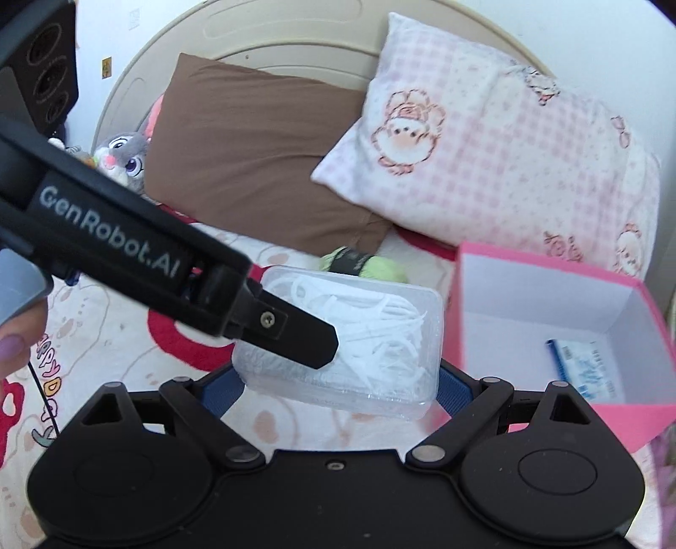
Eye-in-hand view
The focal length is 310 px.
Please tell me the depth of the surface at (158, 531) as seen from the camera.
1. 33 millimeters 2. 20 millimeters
1
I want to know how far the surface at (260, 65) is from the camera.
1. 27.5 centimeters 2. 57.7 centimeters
2
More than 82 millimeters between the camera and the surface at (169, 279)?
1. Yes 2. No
2
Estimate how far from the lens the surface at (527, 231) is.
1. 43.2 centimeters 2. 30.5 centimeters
1
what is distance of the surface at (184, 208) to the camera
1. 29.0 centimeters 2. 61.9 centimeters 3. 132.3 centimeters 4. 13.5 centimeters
2
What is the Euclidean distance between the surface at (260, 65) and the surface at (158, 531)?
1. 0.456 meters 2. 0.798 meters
2
